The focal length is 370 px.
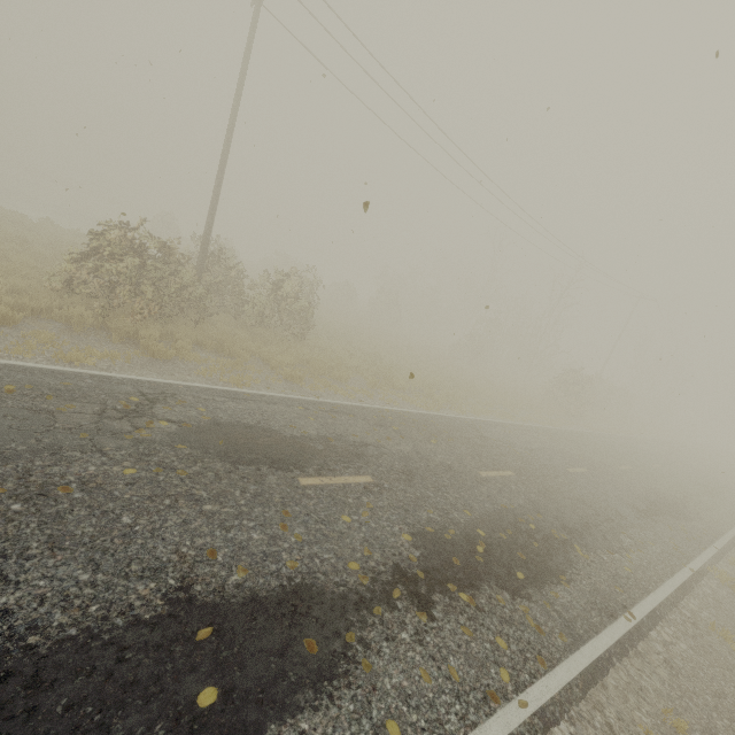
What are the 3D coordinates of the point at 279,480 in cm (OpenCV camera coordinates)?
(-136, 175, 569)

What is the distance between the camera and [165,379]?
26.3 ft

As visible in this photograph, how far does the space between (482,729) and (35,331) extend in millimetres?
10242

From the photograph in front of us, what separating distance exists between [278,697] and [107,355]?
7.62 meters

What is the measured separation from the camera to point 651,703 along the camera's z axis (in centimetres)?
468

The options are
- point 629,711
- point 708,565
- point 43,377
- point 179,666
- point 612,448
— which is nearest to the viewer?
point 179,666

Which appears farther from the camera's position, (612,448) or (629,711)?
(612,448)

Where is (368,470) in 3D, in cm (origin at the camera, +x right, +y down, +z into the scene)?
(1, 197, 705)

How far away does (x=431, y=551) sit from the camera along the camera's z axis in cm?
549

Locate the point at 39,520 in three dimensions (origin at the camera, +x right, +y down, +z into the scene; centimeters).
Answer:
(-323, 151, 362)

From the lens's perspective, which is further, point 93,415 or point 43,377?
point 43,377

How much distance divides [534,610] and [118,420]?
22.1 ft

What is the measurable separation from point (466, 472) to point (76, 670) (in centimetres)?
753

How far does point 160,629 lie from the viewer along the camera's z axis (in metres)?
3.14

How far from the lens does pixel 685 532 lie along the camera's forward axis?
10.8m

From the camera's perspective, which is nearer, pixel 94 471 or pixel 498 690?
pixel 498 690

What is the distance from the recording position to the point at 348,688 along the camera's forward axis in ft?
10.8

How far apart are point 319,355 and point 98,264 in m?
7.61

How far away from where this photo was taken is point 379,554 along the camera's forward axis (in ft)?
16.5

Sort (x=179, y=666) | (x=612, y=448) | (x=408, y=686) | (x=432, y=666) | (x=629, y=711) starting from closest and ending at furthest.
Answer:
(x=179, y=666), (x=408, y=686), (x=432, y=666), (x=629, y=711), (x=612, y=448)

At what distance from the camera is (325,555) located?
462 centimetres
